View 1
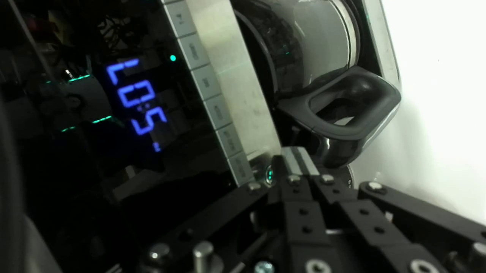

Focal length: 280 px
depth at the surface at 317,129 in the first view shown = 202 mm
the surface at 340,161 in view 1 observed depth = 209 mm
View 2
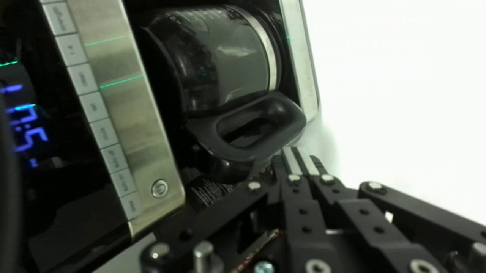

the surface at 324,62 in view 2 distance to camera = 328 mm
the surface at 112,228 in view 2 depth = 170 mm
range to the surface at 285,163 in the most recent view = 153 mm
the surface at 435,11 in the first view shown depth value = 276 mm
